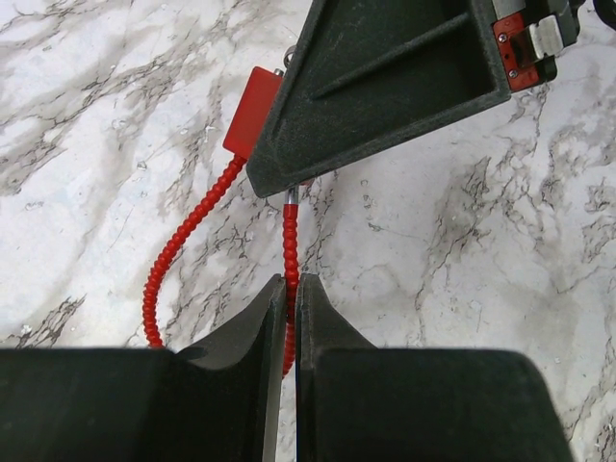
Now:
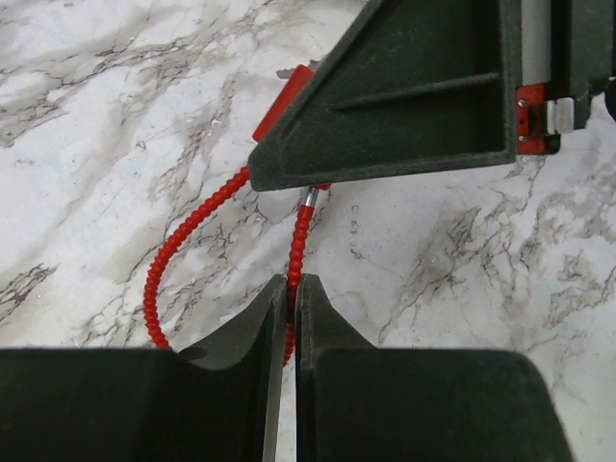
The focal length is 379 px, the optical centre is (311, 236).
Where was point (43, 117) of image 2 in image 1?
[44, 159]
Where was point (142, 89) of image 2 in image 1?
[133, 112]
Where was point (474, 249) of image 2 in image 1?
[493, 199]
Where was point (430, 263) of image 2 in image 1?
[451, 221]
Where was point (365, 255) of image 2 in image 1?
[384, 226]
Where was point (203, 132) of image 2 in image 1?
[199, 140]
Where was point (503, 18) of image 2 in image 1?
moved
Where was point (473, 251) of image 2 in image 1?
[492, 201]
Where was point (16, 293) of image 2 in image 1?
[51, 330]
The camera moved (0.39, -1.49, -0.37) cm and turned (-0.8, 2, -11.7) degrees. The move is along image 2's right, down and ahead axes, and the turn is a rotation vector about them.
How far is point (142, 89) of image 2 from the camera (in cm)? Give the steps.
Match in image 1: (133, 112)
Lens distortion: small
Corrected for the turn = (133, 112) rotated by (0.8, -2, 11.7) degrees = (146, 68)
Disparity in y = 68 - 89 = -21 px
Pixels from centre = 68 - 236 = -168 px
Depth = (focal length × move down - pixels from centre × move ahead) / disparity = (379 × (-1.49) - (-168) × (-0.37)) / (-21) = (-564.71 - 62.16) / (-21) = -626.87 / (-21) = 29.9 cm
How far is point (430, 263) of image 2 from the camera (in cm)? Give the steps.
Match in image 1: (451, 221)
Lens distortion: small
Corrected for the turn = (451, 221) rotated by (0.8, -2, 11.7) degrees = (437, 243)
Disparity in y = 243 - 263 = -20 px
Pixels from centre = 243 - 236 = 7 px
Depth = (focal length × move down - pixels from centre × move ahead) / disparity = (379 × (-1.49) - 7 × (-0.37)) / (-20) = (-564.71 - (-2.59)) / (-20) = -562.12 / (-20) = 28.1 cm
